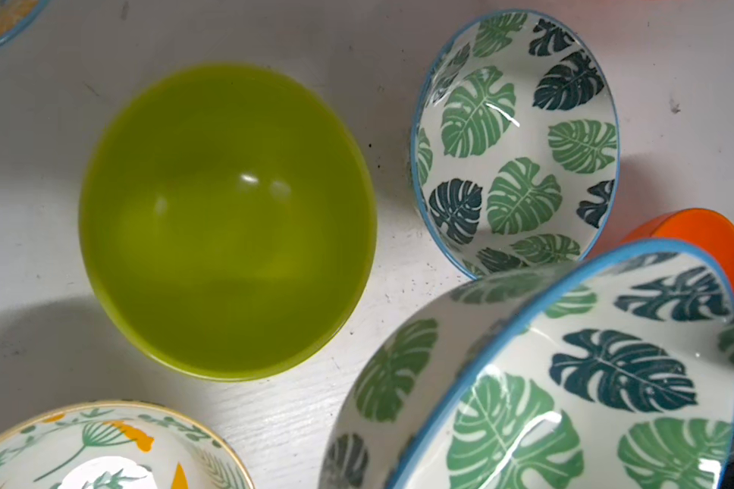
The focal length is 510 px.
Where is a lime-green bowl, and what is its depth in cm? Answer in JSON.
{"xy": [229, 218], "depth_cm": 23.2}
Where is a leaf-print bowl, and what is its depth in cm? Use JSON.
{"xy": [549, 471], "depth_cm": 15.7}
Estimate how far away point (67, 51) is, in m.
0.211
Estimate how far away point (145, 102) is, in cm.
17.5
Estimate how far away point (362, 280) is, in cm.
20.7
